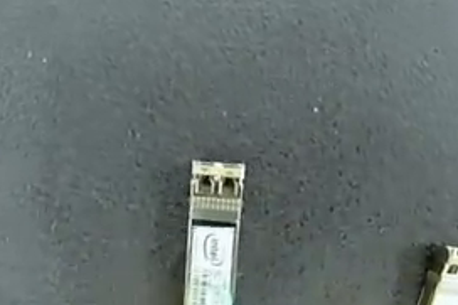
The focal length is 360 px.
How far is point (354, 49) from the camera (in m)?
0.10
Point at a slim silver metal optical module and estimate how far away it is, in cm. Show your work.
Location: (214, 179)
Opposite edges: (187, 257), (236, 260)
Span in pixels = sqrt((236 - 187)**2 + (260 - 257)**2) = 49 px
Actual span ~ 1.3 cm
Distance = focal length * actual span / span in pixels = 360 * 1.3 / 49 = 9.6 cm
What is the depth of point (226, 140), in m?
0.10
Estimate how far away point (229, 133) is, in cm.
10.1
